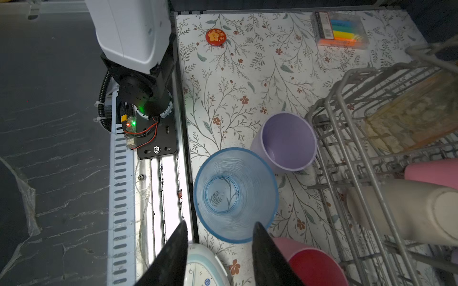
If this photo were flipped horizontally, would the pink cup at (312, 264) appear on the right or left side of the gripper?
Left.

Someone says the lilac cup at (287, 141) is farther from the camera than the red badge. Are they right?
No.

Trimming the image from the bottom edge upward, which of the red badge or the pink cup at (312, 264) stays visible longer?
The red badge.

Counting pixel columns from the left edge, does the pink cup at (312, 264) come after the middle column?
Yes.

From the camera's view, does putting your hand on the right side of the lilac cup at (287, 141) and pushing move the lilac cup at (287, 141) toward the red badge?
Yes.

Turn the image upside down: which of the lilac cup at (287, 141) or the translucent blue cup at (235, 193) would now appear lower?
The lilac cup.

